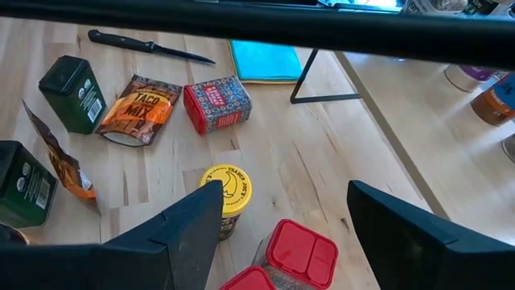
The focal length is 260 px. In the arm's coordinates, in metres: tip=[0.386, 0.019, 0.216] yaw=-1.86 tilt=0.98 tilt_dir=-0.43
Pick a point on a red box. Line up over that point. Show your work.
Red box: pixel (217, 105)
Where the gripper would land: (227, 274)
Gap right in the picture ≈ -0.036 m
Gap up in the picture ≈ 0.206 m
Picture right, in the arm's axes = (cos(yaw), sin(yaw)) = (cos(-1.86), sin(-1.86)) = (-0.285, -0.958)
Picture up, in the arm's axes = (-sin(yaw), cos(yaw)) = (0.958, -0.285)
Move = gap right · picture right + gap up · picture up = -0.036 · (-0.285, -0.958) + 0.206 · (0.958, -0.285) = (0.208, -0.024) m
New position = tip + move = (0.386, 0.019) + (0.208, -0.024) = (0.594, -0.005) m
Distance to move = √(0.208² + (-0.024)²) = 0.209 m
Lined up already (within 0.02 m)? 0.209 ≥ 0.02, so no
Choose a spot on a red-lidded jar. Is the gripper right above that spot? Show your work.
Red-lidded jar: pixel (299, 251)
Where the gripper would land: (227, 274)
Gap right in the picture ≈ 0.058 m
Gap up in the picture ≈ 0.010 m
Picture right, in the arm's axes = (cos(yaw), sin(yaw)) = (cos(-1.86), sin(-1.86)) = (-0.285, -0.958)
Picture up, in the arm's axes = (-sin(yaw), cos(yaw)) = (0.958, -0.285)
Move = gap right · picture right + gap up · picture up = 0.058 · (-0.285, -0.958) + 0.010 · (0.958, -0.285) = (-0.007, -0.058) m
New position = tip + move = (0.386, 0.019) + (-0.007, -0.058) = (0.379, -0.039) m
Distance to move = √((-0.007)² + (-0.058)²) = 0.058 m
Lined up (within 0.02 m)? 0.058 ≥ 0.02, so no
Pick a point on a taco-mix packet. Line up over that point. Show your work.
Taco-mix packet: pixel (138, 109)
Where the gripper would land: (227, 274)
Gap right in the picture ≈ -0.145 m
Gap up in the picture ≈ 0.202 m
Picture right, in the arm's axes = (cos(yaw), sin(yaw)) = (cos(-1.86), sin(-1.86)) = (-0.285, -0.958)
Picture up, in the arm's axes = (-sin(yaw), cos(yaw)) = (0.958, -0.285)
Move = gap right · picture right + gap up · picture up = -0.145 · (-0.285, -0.958) + 0.202 · (0.958, -0.285) = (0.235, 0.081) m
New position = tip + move = (0.386, 0.019) + (0.235, 0.081) = (0.621, 0.100) m
Distance to move = √(0.235² + 0.081²) = 0.249 m
Lined up already (within 0.02 m)? 0.249 ≥ 0.02, so no
